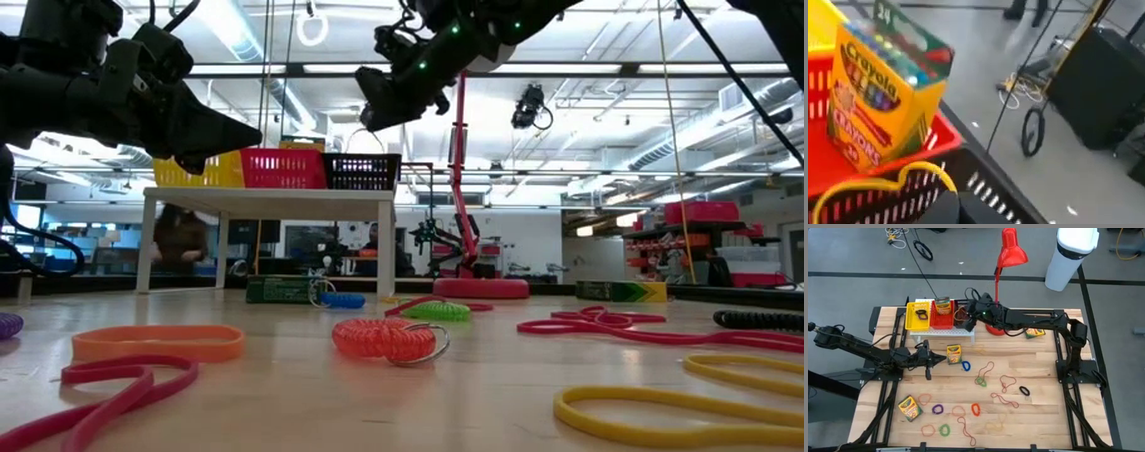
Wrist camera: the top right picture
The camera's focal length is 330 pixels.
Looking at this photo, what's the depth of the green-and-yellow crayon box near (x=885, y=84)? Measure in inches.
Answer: About 7.4 in.
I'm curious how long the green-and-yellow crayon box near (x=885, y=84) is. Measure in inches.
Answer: About 4.3 in.
